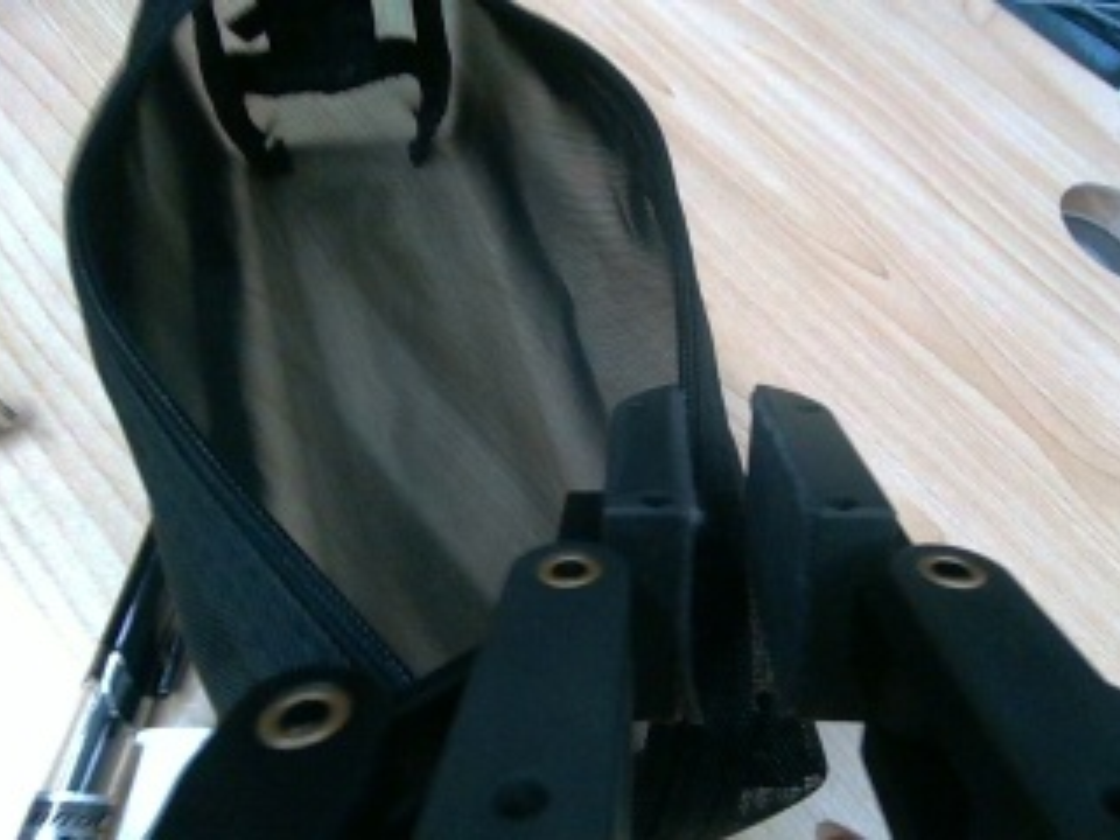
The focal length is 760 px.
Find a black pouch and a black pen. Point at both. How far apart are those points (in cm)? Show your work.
Black pouch: pixel (379, 250), depth ≈ 20.0 cm
Black pen: pixel (138, 656), depth ≈ 13.9 cm
Offset across the image ≈ 9.2 cm
Depth offset = 20.0 - 13.9 = 6.1 cm
Distance = √(offset across the image² + depth offset²) = √(9.2² + 6.1²) = 11.0 cm
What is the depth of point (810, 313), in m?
0.23
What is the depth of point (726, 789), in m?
0.09
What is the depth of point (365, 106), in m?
0.22
